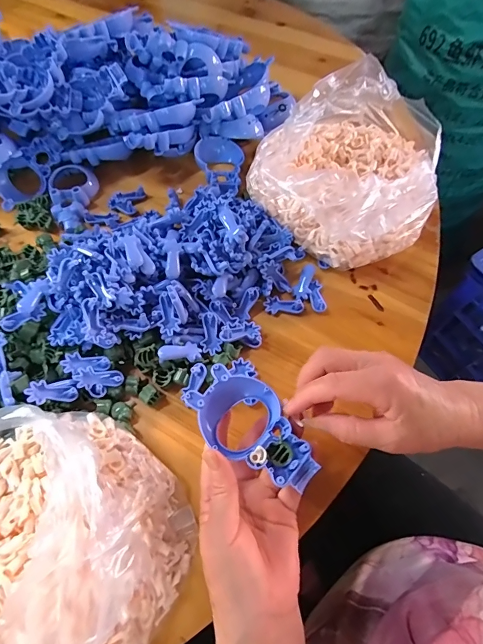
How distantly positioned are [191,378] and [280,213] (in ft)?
0.641

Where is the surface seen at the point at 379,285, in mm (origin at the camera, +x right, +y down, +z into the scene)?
(145, -39, 398)

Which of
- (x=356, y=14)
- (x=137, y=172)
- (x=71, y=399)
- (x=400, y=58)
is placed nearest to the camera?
(x=71, y=399)

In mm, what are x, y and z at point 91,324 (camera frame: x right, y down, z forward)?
(-134, 2, 338)

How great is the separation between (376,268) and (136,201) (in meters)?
0.293

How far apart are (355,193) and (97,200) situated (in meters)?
0.316

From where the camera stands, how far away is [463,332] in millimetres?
994

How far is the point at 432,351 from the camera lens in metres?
1.124

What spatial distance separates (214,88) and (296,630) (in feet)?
1.816

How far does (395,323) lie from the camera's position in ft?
1.245

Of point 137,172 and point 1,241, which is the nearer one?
point 1,241

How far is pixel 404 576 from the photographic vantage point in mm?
365

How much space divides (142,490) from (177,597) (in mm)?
84

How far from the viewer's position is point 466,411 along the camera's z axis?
26.7cm

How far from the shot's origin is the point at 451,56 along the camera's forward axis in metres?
0.768

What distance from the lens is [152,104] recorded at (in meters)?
0.494

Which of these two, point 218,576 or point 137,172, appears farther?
point 137,172

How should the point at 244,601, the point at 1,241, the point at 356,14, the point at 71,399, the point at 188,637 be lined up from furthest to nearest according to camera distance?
the point at 356,14
the point at 1,241
the point at 71,399
the point at 188,637
the point at 244,601

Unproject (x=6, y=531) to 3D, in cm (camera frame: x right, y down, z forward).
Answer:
(-16.4, 14.7, 26.6)

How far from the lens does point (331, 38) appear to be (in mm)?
617

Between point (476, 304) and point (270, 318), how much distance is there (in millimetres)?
716

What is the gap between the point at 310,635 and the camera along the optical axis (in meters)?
0.366

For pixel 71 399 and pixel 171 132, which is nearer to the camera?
pixel 71 399
